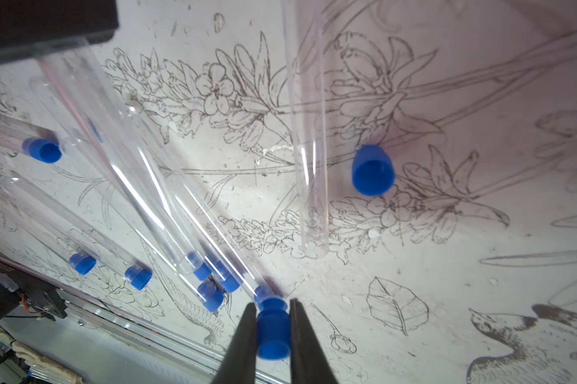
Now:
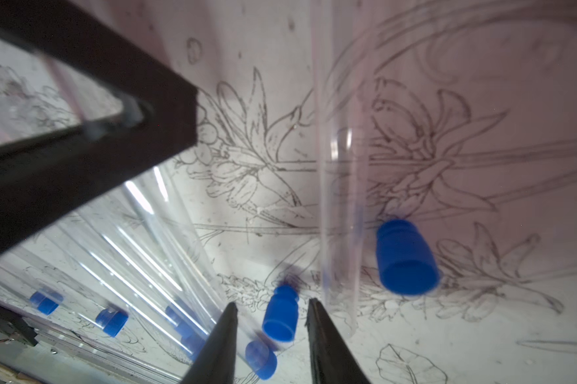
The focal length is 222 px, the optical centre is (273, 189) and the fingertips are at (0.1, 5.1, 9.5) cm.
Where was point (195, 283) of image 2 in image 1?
[212, 229]
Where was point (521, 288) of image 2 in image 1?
[473, 203]
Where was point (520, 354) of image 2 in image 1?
[484, 273]
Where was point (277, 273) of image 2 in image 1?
[279, 212]
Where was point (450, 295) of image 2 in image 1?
[420, 218]
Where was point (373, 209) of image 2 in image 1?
[352, 141]
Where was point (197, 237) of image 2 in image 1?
[215, 183]
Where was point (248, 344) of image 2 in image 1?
[255, 289]
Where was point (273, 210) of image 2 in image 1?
[275, 150]
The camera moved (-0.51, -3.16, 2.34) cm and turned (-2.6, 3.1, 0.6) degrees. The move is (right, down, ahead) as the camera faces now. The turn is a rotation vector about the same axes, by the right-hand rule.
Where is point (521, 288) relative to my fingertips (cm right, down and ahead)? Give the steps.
Match in image 1: (473, 203)
Lens distortion: small
Corrected for the turn = (473, 203) rotated by (2.6, -3.1, -0.6) degrees = (452, 191)
Shift in y = 191 - 288 = -97 px
Pixels from centre = 191 - 189 = 2 px
Depth = (focal length * move down - pixels from centre * move ahead) / shift = (222 * (-3.16) - 2 * 2.34) / (-97) = (-701.52 - 4.68) / (-97) = -706.2 / (-97) = 7.3 cm
Right of the camera: about 8.2 cm
Down from the camera: about 3.0 cm
Offset = (right, down, depth) - fingertips = (8.2, 3.0, 7.3) - (0.1, 5.1, 9.5) = (8.1, -2.1, -2.2) cm
Would closing now pinch that exact spot? no
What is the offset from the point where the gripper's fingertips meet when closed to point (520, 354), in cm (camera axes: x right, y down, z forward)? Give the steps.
Match in image 1: (484, 273)
Lens distortion: small
Corrected for the turn = (484, 273) rotated by (2.6, -3.1, -0.6) degrees = (460, 256)
Shift in y = 256 - 354 = -98 px
Pixels from centre = 256 - 189 = 67 px
Depth = (focal length * move down - pixels from centre * move ahead) / shift = (222 * (-3.16) - 67 * 2.34) / (-98) = (-701.52 - 156.78) / (-98) = -858.3 / (-98) = 8.8 cm
Right of the camera: about 9.8 cm
Down from the camera: about 6.1 cm
Offset = (right, down, depth) - fingertips = (9.8, 6.1, 8.8) - (0.1, 5.1, 9.5) = (9.7, 1.0, -0.7) cm
Would closing now pinch that exact spot? no
